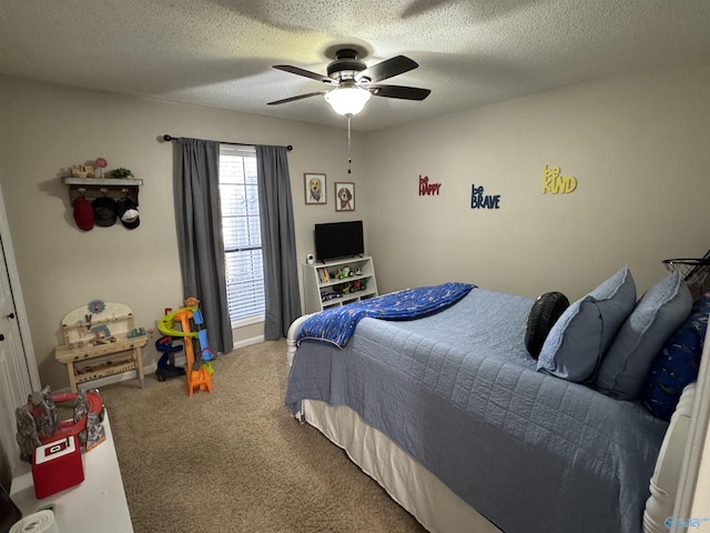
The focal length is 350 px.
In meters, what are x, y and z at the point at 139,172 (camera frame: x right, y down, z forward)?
(-1.89, -0.82, 3.03)

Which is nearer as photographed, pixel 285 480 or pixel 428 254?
pixel 285 480

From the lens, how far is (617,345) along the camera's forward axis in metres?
1.28

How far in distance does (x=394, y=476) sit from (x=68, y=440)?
1456 millimetres

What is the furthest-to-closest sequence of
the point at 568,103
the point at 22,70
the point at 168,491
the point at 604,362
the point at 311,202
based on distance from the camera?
the point at 311,202 > the point at 568,103 > the point at 22,70 > the point at 168,491 > the point at 604,362

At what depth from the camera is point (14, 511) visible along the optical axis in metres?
1.04

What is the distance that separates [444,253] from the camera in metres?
3.92

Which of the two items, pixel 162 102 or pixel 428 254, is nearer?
pixel 162 102

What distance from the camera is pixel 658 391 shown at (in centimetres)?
116

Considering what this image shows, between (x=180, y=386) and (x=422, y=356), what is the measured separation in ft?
7.52

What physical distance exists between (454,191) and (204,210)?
8.42 feet

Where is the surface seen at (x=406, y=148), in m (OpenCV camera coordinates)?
(0.61, -1.41, 4.11)

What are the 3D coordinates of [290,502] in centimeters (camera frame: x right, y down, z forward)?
(-34, 124, 181)

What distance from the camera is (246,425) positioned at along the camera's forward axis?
244cm

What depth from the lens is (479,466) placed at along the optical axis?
56.0 inches

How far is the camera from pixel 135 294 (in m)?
3.11

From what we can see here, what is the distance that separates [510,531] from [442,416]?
0.46 meters

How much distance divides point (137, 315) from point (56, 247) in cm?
82

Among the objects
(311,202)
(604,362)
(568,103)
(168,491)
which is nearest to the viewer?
(604,362)

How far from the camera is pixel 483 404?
144 cm

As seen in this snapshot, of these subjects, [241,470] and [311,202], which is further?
[311,202]

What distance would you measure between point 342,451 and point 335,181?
312cm

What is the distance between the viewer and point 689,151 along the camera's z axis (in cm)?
233
